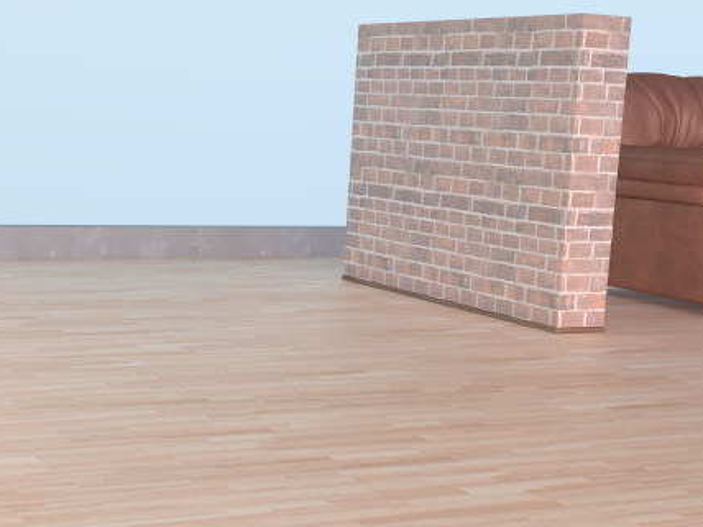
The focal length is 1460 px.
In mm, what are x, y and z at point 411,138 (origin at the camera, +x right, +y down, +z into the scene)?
(228, -483, 5756)

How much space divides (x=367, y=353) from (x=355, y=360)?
0.43ft

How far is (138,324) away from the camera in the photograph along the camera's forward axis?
465cm

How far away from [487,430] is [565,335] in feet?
5.33

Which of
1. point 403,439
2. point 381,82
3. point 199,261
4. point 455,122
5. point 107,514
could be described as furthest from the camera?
point 199,261

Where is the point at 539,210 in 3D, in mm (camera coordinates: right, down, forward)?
(636, -176, 5082)

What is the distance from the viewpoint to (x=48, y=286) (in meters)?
5.43

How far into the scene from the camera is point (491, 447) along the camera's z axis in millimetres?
3233

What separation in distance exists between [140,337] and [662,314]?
2209mm

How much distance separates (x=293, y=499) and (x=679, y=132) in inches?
159

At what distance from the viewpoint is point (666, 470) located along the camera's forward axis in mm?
3131

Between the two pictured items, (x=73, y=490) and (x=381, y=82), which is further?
(x=381, y=82)

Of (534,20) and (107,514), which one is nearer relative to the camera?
(107,514)

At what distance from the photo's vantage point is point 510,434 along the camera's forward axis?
338 cm

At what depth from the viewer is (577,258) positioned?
5.01 metres

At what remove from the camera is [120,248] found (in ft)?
21.4

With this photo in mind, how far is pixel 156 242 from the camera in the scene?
662 centimetres

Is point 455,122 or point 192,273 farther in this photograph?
point 192,273

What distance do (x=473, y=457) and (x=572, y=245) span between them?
198 cm

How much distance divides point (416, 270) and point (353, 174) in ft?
2.00

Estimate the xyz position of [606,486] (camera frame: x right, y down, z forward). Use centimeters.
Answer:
(51, 45, 295)

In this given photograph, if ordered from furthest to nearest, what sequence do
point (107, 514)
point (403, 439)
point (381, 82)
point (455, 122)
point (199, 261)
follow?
point (199, 261), point (381, 82), point (455, 122), point (403, 439), point (107, 514)

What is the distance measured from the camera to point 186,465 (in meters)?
2.89
